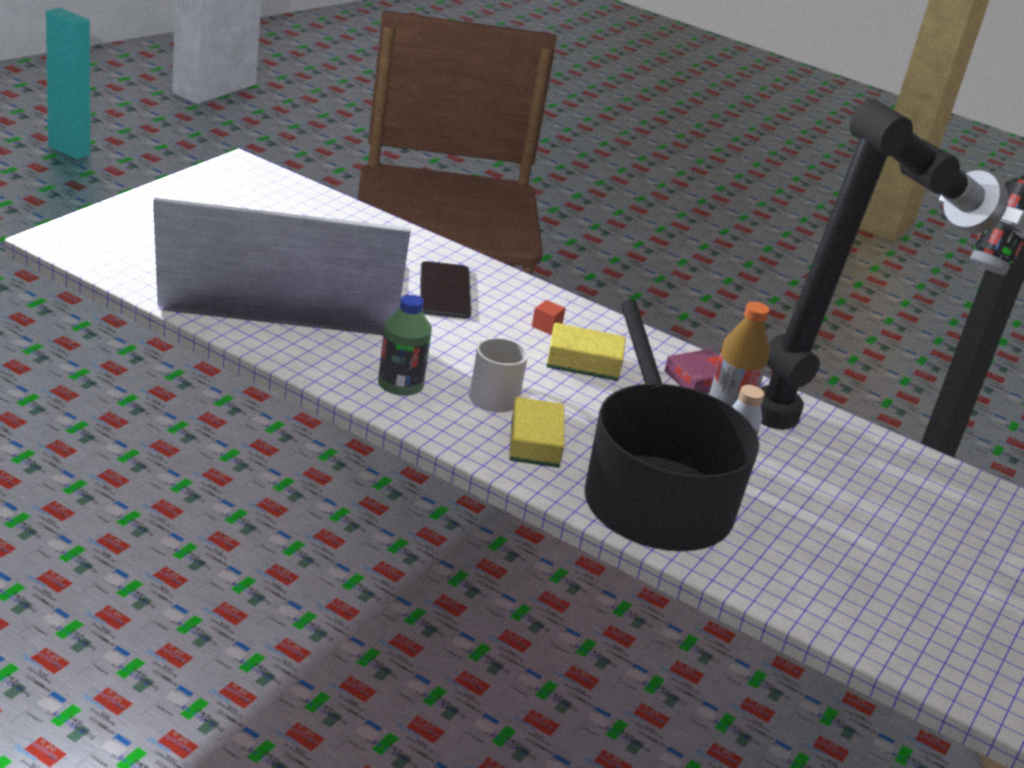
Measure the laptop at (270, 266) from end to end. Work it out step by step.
Actual size ≈ 33.4 cm
Edges: (155, 253), (402, 283)
Apparent size = √((402 - 155)² + (283 - 253)²) = 249 px
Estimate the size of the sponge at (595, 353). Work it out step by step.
Actual size ≈ 10.6 cm
Edges: (550, 344), (623, 359)
Apparent size = √((623 - 550)² + (359 - 344)²) = 75 px
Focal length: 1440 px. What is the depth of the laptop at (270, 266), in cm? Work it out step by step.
Depth = focal length · actual size / apparent size = 1440 · 33.4 / 249 = 193.2 cm
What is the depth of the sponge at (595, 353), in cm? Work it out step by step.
Depth = focal length · actual size / apparent size = 1440 · 10.6 / 75 = 203.5 cm
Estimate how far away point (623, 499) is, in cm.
172.3
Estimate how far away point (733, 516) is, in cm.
176.4
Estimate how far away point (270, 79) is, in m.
5.191
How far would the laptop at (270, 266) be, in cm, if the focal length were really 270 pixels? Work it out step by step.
Depth = focal length · actual size / apparent size = 270 · 33.4 / 249 = 36.2 cm
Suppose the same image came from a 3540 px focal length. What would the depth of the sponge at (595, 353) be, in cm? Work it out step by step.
Depth = focal length · actual size / apparent size = 3540 · 10.6 / 75 = 500.3 cm
